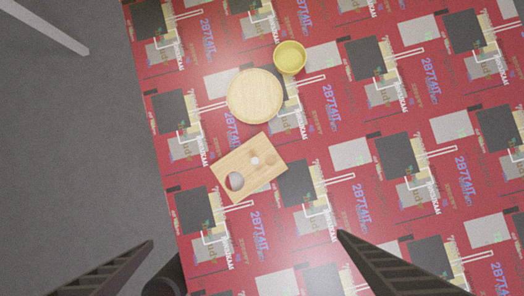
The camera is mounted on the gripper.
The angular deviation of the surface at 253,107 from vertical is 90°.
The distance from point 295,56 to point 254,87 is 0.12 meters.
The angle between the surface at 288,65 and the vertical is 90°.
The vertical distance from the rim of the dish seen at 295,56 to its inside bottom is 0.02 meters.
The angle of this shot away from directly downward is 4°.
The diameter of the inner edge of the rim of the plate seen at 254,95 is 0.13 meters.
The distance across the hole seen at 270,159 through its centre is 0.03 meters.
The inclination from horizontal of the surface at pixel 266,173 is 0°.
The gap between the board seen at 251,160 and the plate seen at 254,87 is 0.02 meters.
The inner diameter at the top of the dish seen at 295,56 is 0.07 meters.
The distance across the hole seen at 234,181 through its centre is 0.05 meters.
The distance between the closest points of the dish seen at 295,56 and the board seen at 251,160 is 0.14 meters.
